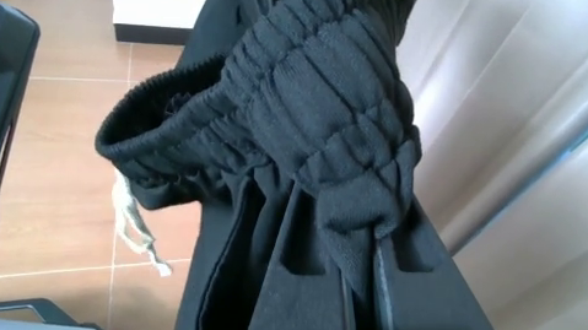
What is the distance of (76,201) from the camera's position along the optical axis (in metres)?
1.29

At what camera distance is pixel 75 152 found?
140.6 cm

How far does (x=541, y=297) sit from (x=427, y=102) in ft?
1.75

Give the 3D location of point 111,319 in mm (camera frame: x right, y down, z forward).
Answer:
(-505, 427, 1107)

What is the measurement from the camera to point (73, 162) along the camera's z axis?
1.38m

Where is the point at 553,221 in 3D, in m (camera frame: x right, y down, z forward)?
(0.457, 0.100, 0.671)

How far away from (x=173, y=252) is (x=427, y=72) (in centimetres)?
93.8

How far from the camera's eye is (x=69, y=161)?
138.0 cm

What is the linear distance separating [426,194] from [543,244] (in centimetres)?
36.2

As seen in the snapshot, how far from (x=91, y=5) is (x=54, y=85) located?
59.8 centimetres

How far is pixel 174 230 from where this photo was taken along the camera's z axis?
133.1cm

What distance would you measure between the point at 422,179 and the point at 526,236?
34.0 cm

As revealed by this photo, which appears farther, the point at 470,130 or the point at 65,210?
the point at 65,210

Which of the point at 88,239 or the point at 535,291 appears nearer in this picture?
the point at 535,291

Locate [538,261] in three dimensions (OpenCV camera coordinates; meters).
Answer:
(0.471, 0.187, 0.734)

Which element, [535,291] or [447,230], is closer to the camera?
[535,291]

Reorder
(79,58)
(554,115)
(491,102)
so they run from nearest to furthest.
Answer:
(554,115) → (491,102) → (79,58)

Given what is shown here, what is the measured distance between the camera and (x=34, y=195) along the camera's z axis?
1.27m

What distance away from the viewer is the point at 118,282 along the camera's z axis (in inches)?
46.24

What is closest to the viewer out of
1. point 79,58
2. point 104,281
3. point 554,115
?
point 554,115

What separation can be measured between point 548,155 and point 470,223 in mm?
251

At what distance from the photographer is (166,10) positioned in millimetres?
1752

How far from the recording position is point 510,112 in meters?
0.77
